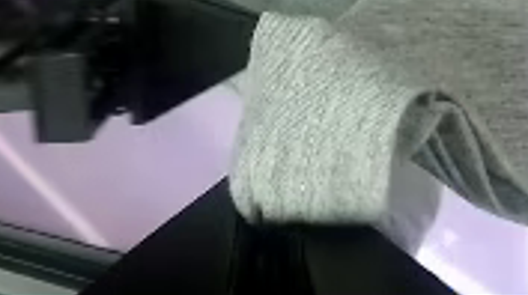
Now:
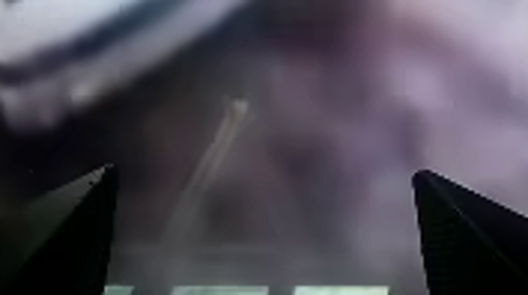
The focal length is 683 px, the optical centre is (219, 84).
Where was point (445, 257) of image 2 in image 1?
on the gripper
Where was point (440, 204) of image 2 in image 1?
on the gripper
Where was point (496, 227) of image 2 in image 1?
on the gripper
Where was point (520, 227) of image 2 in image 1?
on the gripper
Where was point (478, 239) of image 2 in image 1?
on the gripper
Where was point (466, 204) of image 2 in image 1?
on the gripper
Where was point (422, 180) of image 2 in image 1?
on the gripper
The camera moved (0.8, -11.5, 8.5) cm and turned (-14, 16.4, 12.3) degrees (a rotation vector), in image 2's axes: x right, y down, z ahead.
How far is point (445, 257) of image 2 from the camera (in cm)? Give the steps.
In image 1: it moves with the camera, so can't triangulate
Depth ~ 14.4 cm
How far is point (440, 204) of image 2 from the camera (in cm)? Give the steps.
In image 1: it moves with the camera, so can't triangulate
Depth ~ 14.6 cm
